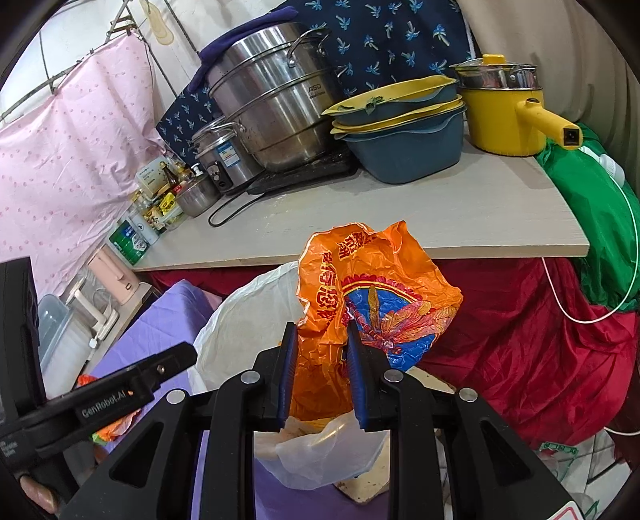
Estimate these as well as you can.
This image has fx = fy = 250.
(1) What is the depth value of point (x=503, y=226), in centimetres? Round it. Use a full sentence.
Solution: The estimated depth of point (x=503, y=226) from the camera is 21 cm.
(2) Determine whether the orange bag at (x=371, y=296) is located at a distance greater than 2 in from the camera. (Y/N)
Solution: Y.
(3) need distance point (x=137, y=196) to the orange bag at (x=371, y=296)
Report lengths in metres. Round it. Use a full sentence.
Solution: Measured point to point, point (x=137, y=196) and the orange bag at (x=371, y=296) are 1.36 m apart.
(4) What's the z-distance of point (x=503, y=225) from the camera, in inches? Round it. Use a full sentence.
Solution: Relative to the camera, point (x=503, y=225) sits at a depth of 8 in.
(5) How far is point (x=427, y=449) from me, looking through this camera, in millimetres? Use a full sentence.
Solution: The camera is separated from point (x=427, y=449) by 45 mm.
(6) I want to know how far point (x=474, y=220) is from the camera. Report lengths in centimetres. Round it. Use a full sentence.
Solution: Point (x=474, y=220) sits 24 cm from the camera.
